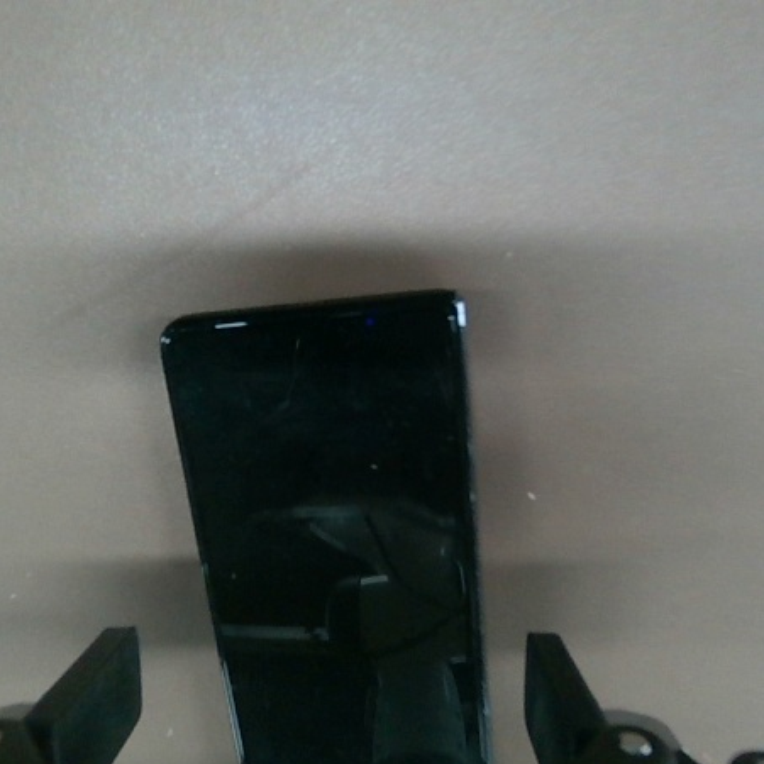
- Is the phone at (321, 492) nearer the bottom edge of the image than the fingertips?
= no
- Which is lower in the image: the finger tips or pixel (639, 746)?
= pixel (639, 746)
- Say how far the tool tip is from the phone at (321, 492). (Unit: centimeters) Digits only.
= 4.1
